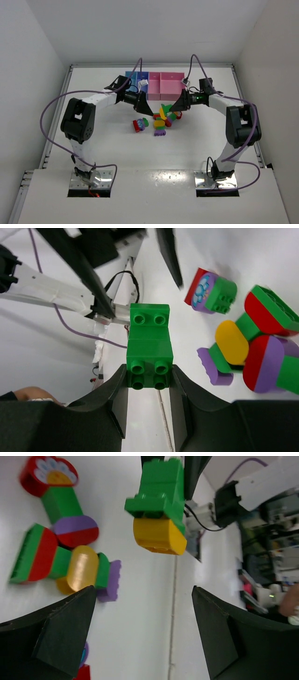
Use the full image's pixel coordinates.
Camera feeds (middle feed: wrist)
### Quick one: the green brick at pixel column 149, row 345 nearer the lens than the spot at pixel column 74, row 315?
Yes.

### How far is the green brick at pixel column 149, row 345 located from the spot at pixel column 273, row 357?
136 mm.

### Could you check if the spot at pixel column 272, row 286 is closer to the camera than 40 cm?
Yes.

